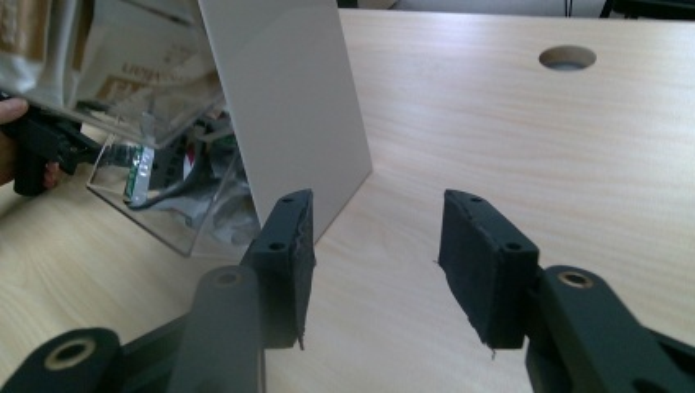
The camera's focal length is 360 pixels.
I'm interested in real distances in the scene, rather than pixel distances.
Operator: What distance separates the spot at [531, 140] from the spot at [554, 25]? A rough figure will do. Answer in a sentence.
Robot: The distance of the spot at [531, 140] from the spot at [554, 25] is about 20 centimetres.
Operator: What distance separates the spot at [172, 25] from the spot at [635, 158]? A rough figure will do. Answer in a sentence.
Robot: The distance of the spot at [172, 25] from the spot at [635, 158] is about 30 centimetres.
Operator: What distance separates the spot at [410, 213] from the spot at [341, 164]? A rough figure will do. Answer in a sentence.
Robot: The distance of the spot at [410, 213] from the spot at [341, 164] is about 6 centimetres.
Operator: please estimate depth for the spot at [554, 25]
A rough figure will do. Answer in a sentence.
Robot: Looking through the camera, the spot at [554, 25] is about 40 centimetres away.
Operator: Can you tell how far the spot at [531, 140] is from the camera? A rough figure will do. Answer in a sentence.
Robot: The spot at [531, 140] lies at roughly 29 centimetres from the camera.
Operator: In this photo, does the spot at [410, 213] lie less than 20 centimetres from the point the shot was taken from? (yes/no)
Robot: no
